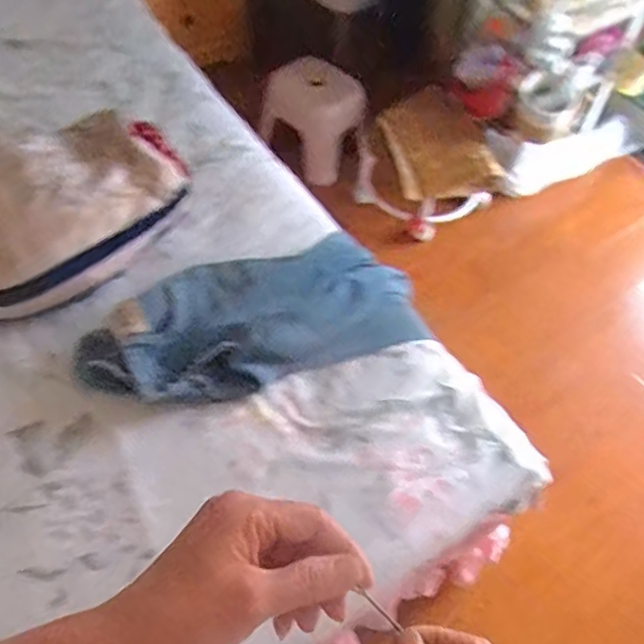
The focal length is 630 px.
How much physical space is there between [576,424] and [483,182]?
693 millimetres

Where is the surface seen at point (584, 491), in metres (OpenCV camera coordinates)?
(0.633, 0.408, 1.520)

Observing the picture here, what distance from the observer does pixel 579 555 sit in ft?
4.627

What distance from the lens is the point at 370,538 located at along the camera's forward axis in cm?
89.5

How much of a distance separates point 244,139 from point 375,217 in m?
0.663

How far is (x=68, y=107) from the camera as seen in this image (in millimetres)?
1438

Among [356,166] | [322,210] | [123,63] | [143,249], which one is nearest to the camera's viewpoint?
[143,249]

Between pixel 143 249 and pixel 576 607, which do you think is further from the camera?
pixel 576 607

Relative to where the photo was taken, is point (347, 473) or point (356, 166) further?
point (356, 166)

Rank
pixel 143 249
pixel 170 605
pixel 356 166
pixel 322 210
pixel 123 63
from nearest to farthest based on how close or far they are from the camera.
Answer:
pixel 170 605 < pixel 143 249 < pixel 322 210 < pixel 123 63 < pixel 356 166

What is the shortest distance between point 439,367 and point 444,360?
0.94 inches

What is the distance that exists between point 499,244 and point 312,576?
188.5 cm

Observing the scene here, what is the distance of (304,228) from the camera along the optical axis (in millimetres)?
1259

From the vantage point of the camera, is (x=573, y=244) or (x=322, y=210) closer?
(x=322, y=210)

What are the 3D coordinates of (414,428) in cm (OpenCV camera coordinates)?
(14.3, 16.4, 97.1)

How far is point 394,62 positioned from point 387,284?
130.6cm

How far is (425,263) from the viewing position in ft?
6.321

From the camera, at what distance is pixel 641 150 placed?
227.5 centimetres

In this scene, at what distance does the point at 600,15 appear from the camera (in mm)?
1653

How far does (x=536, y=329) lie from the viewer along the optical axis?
188.1cm

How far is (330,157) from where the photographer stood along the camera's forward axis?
6.707 ft

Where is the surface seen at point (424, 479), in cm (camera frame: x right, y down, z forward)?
(15.2, 23.3, 93.3)

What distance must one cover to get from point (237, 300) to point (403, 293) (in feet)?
1.070
